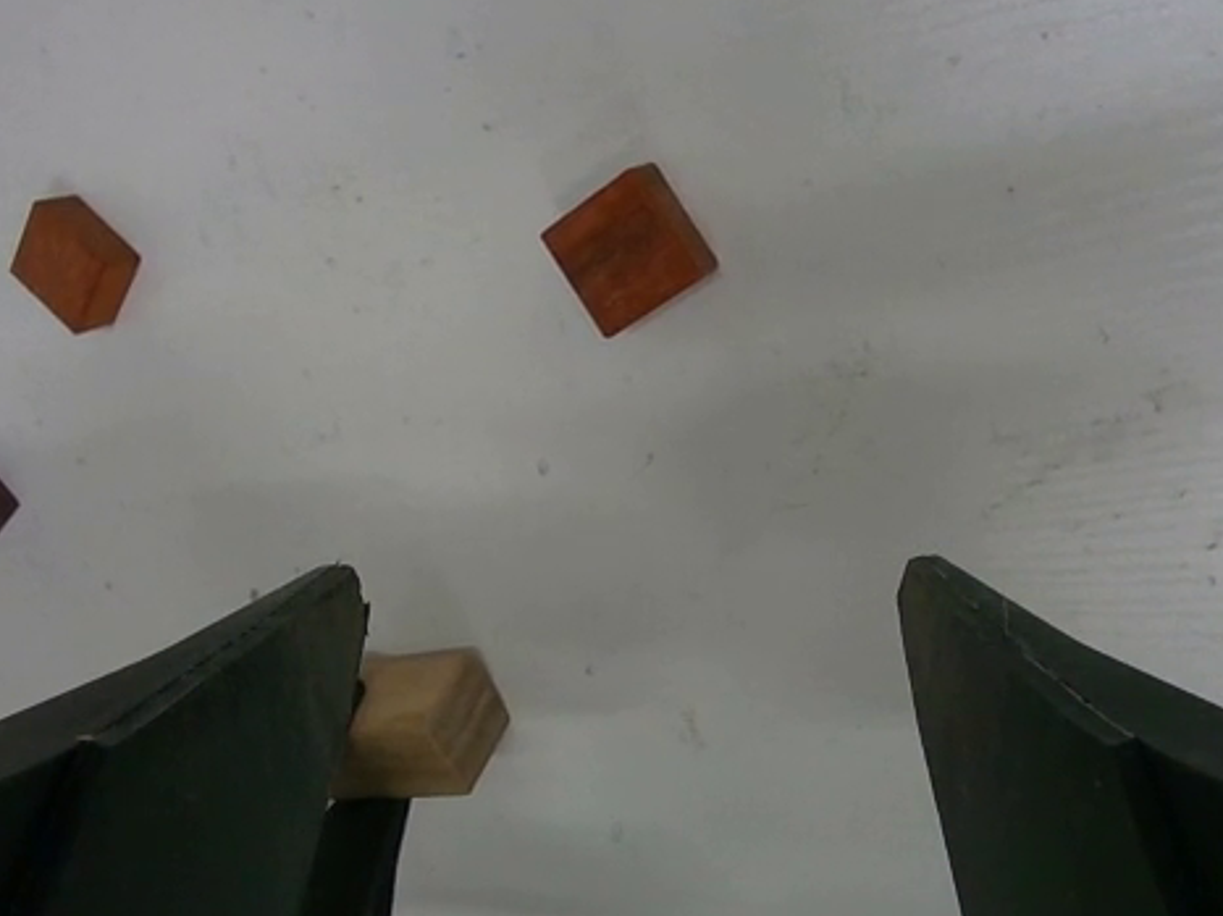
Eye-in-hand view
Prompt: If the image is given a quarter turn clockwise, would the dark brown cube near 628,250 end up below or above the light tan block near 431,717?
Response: Below.

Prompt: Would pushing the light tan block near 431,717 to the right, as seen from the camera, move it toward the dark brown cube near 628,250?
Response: Yes.

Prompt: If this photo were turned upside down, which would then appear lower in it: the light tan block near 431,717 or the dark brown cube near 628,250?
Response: The dark brown cube.

